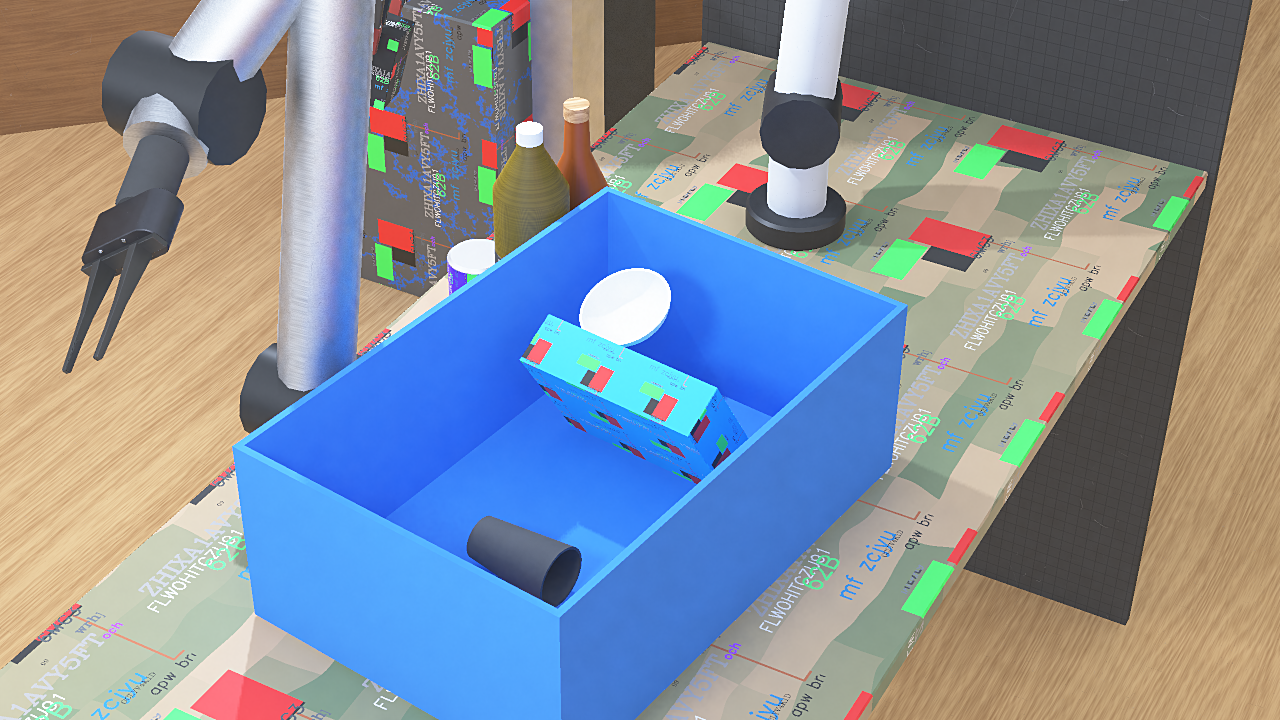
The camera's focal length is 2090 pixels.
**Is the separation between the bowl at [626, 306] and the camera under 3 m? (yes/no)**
yes

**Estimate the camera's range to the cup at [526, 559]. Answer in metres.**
Seen from the camera, the cup at [526, 559] lies at a depth of 2.12 m.

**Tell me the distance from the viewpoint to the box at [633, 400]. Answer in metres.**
The photo places the box at [633, 400] at a depth of 2.19 m.

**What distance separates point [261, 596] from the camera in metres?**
The estimated depth of point [261, 596] from the camera is 2.12 m.

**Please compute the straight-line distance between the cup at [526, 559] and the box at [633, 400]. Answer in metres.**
The straight-line distance between the cup at [526, 559] and the box at [633, 400] is 0.20 m.

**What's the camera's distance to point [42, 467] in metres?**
In this image, the depth of point [42, 467] is roughly 3.67 m.

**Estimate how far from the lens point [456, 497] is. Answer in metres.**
The estimated depth of point [456, 497] from the camera is 2.29 m.

